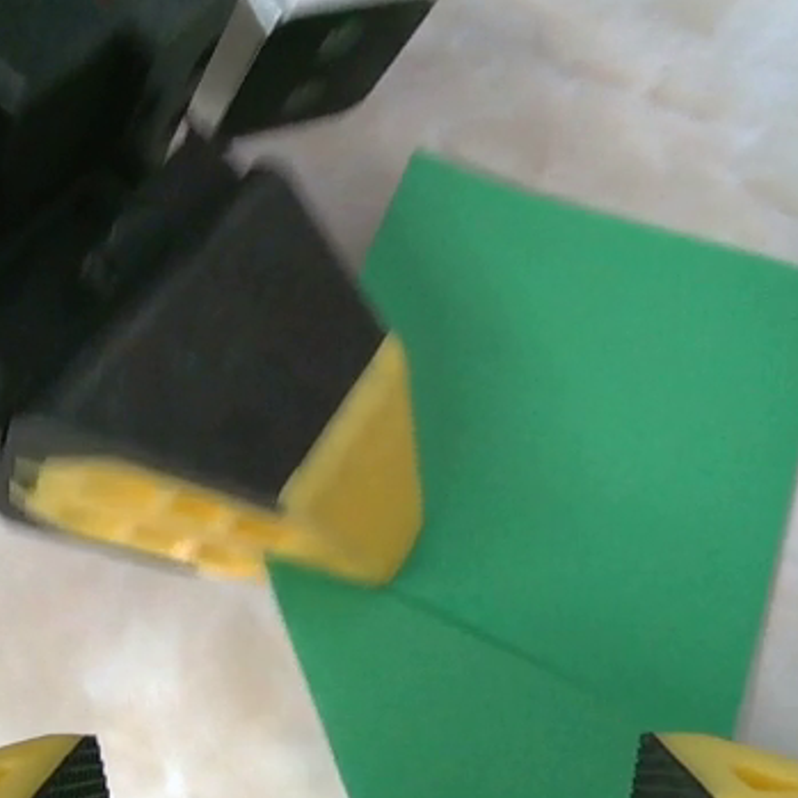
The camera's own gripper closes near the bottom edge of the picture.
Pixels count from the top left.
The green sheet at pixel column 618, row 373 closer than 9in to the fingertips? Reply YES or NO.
YES
